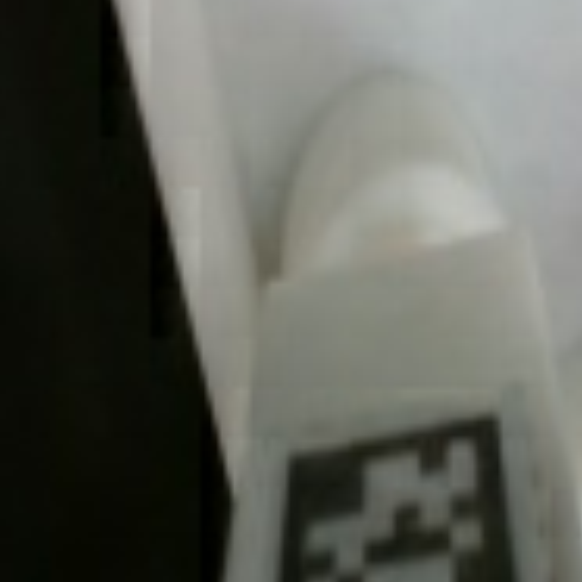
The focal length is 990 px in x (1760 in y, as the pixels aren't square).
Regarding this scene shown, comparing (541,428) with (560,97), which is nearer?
(541,428)

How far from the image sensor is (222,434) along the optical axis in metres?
0.127

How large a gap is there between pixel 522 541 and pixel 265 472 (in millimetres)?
25

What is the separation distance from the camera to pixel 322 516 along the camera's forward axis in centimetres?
8.8

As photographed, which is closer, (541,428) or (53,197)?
(541,428)

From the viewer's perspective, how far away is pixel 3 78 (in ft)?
0.476

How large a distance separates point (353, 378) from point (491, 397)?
0.047 feet

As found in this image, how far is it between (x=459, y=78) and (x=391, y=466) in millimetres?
65

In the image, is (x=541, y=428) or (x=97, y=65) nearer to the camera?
(x=541, y=428)

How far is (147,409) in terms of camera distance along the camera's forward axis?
15.7 cm

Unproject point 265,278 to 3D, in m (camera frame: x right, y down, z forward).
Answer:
(-0.004, -0.001, 0.150)

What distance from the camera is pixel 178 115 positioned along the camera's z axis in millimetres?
120

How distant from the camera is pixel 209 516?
161 millimetres

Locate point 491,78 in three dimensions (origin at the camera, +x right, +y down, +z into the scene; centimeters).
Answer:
(3.0, -1.8, 14.8)

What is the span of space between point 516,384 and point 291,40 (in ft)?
0.196

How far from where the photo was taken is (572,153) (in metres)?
0.151

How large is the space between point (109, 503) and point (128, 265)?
2.3 centimetres

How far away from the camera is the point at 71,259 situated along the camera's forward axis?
15.1 centimetres

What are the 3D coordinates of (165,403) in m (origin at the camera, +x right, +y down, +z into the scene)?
(-0.020, 0.010, 0.157)

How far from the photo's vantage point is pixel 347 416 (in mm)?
97
